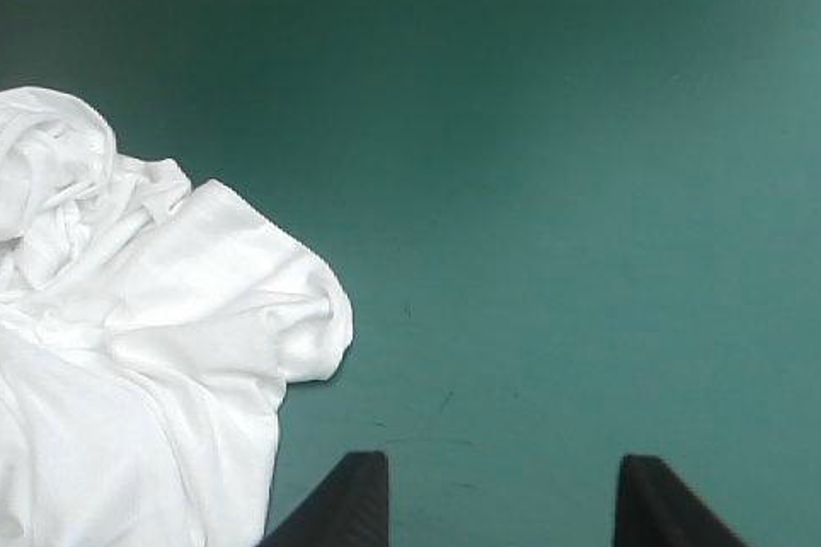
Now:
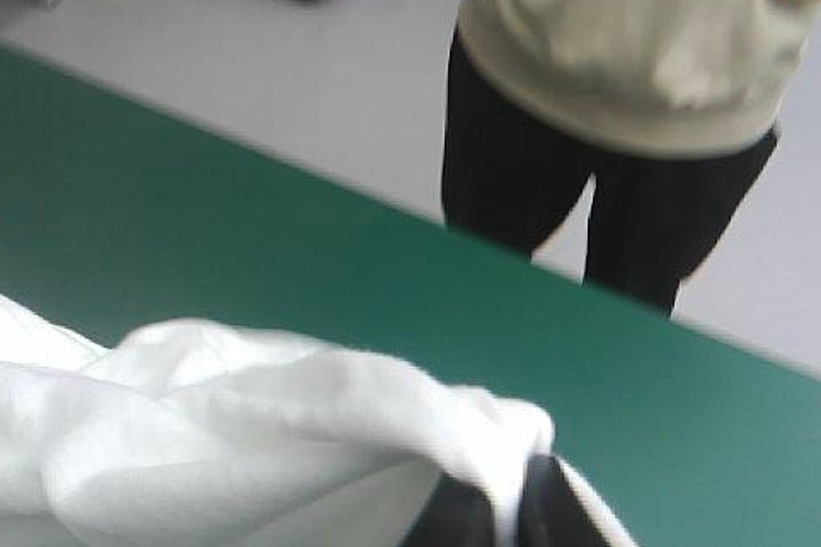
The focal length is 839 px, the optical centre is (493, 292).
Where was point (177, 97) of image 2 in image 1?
out of view
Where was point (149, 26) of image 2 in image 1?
out of view
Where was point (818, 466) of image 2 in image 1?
out of view
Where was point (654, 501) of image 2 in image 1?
[650, 117]
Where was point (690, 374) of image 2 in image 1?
out of view
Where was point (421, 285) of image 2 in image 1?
out of view
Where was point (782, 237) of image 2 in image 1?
out of view
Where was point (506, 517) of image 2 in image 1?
moved
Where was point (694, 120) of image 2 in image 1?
out of view
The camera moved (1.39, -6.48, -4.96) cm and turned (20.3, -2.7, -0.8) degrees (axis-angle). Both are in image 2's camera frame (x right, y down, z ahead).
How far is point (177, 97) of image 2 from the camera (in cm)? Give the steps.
In image 1: out of view, so can't triangulate
Estimated depth ~ 199.3 cm
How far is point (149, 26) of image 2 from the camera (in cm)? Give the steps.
In image 1: out of view, so can't triangulate
Estimated depth ~ 214.5 cm
